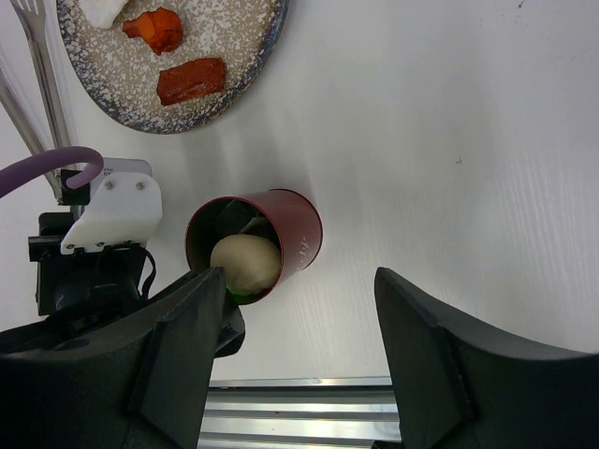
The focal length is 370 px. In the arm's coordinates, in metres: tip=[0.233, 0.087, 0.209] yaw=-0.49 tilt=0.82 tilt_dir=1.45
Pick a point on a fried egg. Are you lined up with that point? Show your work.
Fried egg: at (100, 13)
Where the gripper would land if lowered straight down: (379, 225)
Offset right in the picture ≈ -0.282 m
Offset up in the picture ≈ 0.214 m
Picture right, in the arm's axes = (cos(yaw), sin(yaw)) = (cos(-0.49), sin(-0.49)) = (0.882, -0.471)
Picture up, in the arm's axes = (-sin(yaw), cos(yaw)) = (0.471, 0.882)
Move = offset right * picture right + offset up * picture up = -0.282 * (0.882, -0.471) + 0.214 * (0.471, 0.882) = (-0.148, 0.322) m
Goal = tip + move = (0.233, 0.087) + (-0.148, 0.322) = (0.085, 0.409) m
Length of the move = sqrt((-0.148)^2 + 0.322^2) = 0.354 m
Lined up (within 0.02 m)? 0.354 >= 0.02, so no
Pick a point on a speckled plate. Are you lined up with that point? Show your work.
Speckled plate: at (117, 67)
Where the gripper would land if lowered straight down: (379, 225)
Offset right in the picture ≈ -0.282 m
Offset up in the picture ≈ 0.166 m
Picture right, in the arm's axes = (cos(yaw), sin(yaw)) = (cos(-0.49), sin(-0.49)) = (0.882, -0.471)
Picture up, in the arm's axes = (-sin(yaw), cos(yaw)) = (0.471, 0.882)
Move = offset right * picture right + offset up * picture up = -0.282 * (0.882, -0.471) + 0.166 * (0.471, 0.882) = (-0.171, 0.279) m
Goal = tip + move = (0.233, 0.087) + (-0.171, 0.279) = (0.062, 0.366) m
Length of the move = sqrt((-0.171)^2 + 0.279^2) = 0.327 m
Lined up (within 0.02 m)? 0.327 >= 0.02, so no
